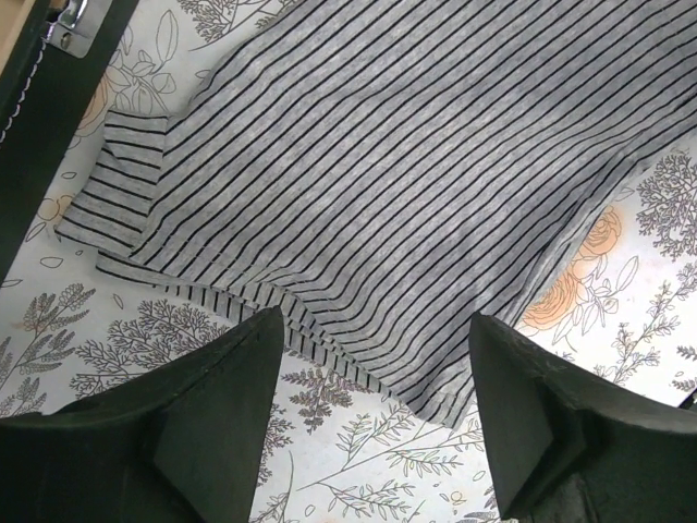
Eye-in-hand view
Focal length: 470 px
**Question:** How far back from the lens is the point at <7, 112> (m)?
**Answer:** 0.159 metres

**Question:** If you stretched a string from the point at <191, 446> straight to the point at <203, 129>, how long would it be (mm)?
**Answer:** 159 millimetres

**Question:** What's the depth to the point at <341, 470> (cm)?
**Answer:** 23.9 centimetres

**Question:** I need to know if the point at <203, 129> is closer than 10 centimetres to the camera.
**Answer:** no

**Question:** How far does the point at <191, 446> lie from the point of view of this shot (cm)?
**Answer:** 8.1 centimetres

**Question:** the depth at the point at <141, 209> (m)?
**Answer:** 0.211 metres

